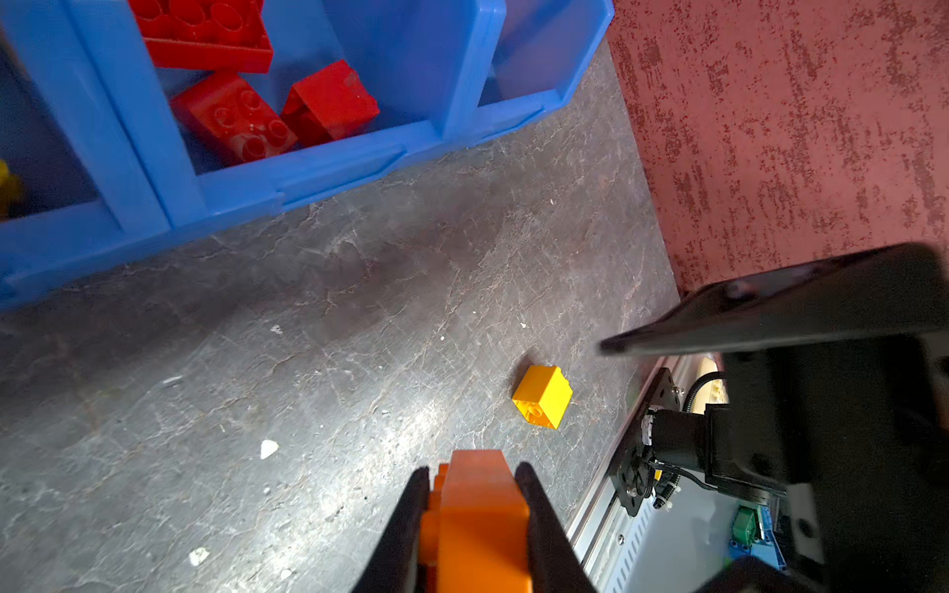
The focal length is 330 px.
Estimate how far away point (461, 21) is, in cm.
16.3
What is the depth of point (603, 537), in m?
0.36
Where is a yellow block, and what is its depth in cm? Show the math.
Location: (541, 396)
Edges: (519, 384), (567, 405)
Size in pixels = √((567 − 519)² + (405 − 384)²) = 52 px
Physical size ≈ 4.5 cm
Depth = focal length × physical size / size in pixels = 330 × 4.5 / 52 = 28.6 cm
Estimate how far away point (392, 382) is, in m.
0.23
